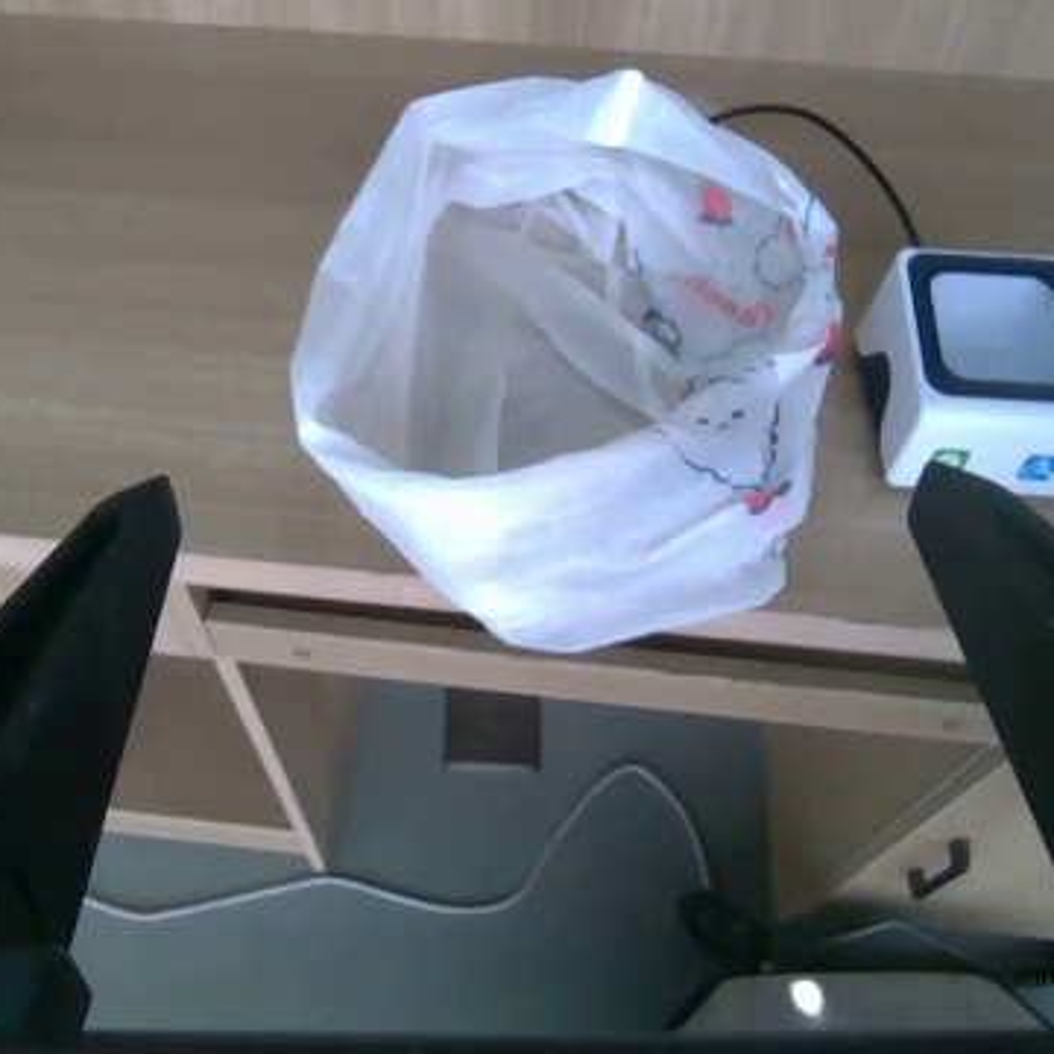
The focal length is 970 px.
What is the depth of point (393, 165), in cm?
50.0
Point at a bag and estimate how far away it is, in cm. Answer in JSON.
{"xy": [572, 332], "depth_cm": 54.2}
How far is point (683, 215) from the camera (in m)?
0.562
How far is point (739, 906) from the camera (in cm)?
105.6
